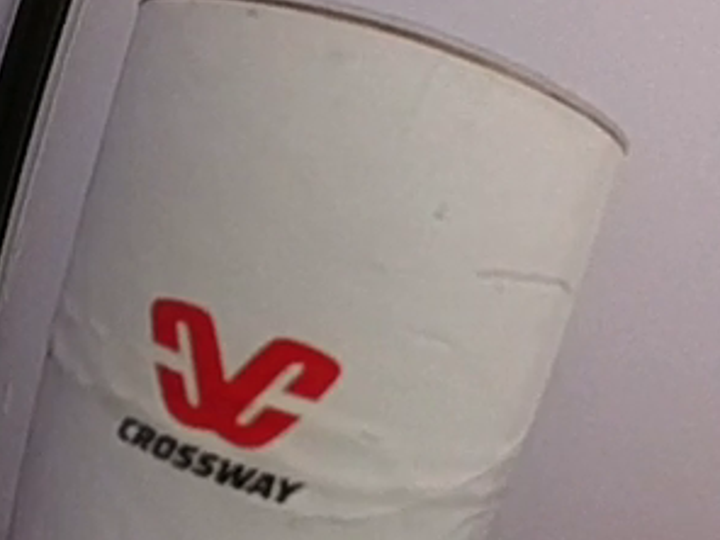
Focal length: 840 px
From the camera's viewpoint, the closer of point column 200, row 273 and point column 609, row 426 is point column 200, row 273.
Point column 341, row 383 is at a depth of 81 millimeters.
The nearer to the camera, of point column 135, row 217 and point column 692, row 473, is point column 135, row 217.
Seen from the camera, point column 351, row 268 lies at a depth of 80 millimeters.
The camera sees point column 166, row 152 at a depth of 84 millimeters.
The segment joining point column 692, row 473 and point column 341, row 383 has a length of 682 millimeters.
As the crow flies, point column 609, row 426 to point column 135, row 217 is 631 millimeters.
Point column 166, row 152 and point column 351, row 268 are 23 millimeters apart.
